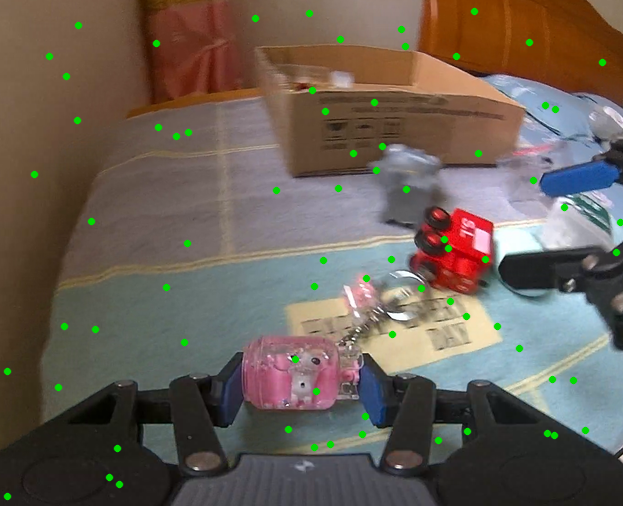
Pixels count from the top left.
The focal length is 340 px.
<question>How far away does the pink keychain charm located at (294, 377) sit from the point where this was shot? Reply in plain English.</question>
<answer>Roughly 12.8 cm from the viewpoint.</answer>
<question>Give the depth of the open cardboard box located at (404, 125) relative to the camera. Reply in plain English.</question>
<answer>It's about 27.1 cm away.</answer>
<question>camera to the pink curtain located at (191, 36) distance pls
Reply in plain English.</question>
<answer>Maybe 70.5 cm.</answer>
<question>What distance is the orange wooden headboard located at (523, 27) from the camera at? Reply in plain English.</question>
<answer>Close to 96.7 cm.</answer>
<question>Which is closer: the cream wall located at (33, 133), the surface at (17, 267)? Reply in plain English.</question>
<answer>The surface at (17, 267) is closer.</answer>
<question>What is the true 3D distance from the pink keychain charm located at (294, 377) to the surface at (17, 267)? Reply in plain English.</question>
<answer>Close to 25.8 cm.</answer>
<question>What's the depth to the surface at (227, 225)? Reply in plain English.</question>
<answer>Estimated at 23.7 cm.</answer>
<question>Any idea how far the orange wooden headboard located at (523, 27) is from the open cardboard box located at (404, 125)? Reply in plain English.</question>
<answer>That's roughly 134.6 cm.</answer>
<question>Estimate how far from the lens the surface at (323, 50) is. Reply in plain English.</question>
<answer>The depth is 42.7 cm.</answer>
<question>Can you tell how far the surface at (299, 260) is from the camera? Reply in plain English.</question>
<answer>I'd say 21.7 cm.</answer>
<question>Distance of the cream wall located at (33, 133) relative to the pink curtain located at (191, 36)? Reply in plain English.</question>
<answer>Best guess: 63.5 cm.</answer>
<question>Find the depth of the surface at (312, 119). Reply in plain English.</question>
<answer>I'd say 24.9 cm.</answer>
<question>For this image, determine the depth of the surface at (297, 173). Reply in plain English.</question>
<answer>I'd say 28.0 cm.</answer>
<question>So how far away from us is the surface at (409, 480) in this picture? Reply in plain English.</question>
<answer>Close to 5.0 cm.</answer>
